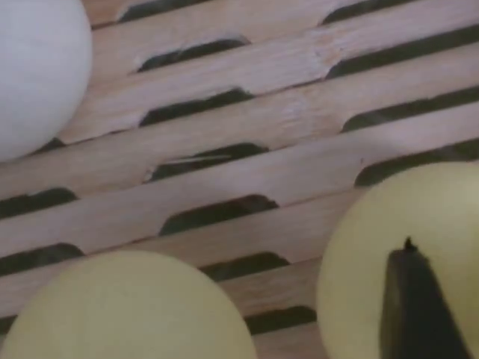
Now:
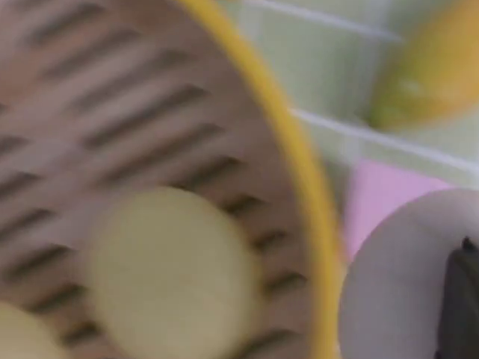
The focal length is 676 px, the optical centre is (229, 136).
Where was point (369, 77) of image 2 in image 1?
out of view
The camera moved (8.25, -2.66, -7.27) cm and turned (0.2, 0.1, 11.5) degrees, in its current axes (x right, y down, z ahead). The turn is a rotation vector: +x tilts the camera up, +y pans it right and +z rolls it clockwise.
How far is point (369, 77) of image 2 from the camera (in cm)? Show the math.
Match in image 1: out of view, so can't triangulate
Estimated depth ≈ 24.8 cm
